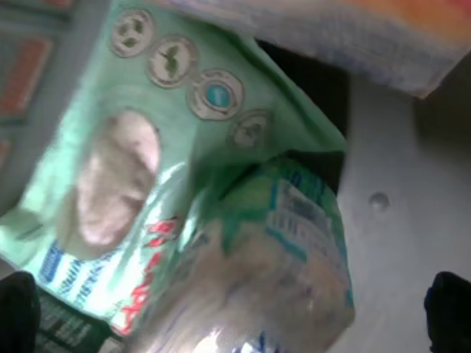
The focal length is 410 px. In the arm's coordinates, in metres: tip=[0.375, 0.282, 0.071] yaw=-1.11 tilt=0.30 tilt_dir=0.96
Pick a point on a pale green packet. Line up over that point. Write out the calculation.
Pale green packet: at (232, 114)
Where the gripper would land: (224, 296)
Offset right in the image: about -0.001 m
Offset up in the image: about 0.040 m
Image right, in the arm's axes = (cos(yaw), sin(yaw)) = (cos(-1.11), sin(-1.11)) = (0.445, -0.896)
Image up, in the arm's axes = (-sin(yaw), cos(yaw)) = (0.896, 0.445)
Move = offset right * image right + offset up * image up = -0.001 * (0.445, -0.896) + 0.040 * (0.896, 0.445) = (0.035, 0.019) m
Goal = tip + move = (0.375, 0.282) + (0.035, 0.019) = (0.410, 0.301) m
Distance to move = sqrt(0.035^2 + 0.019^2) = 0.040 m
Already lined up (within 0.02 m)? 0.040 >= 0.02, so no
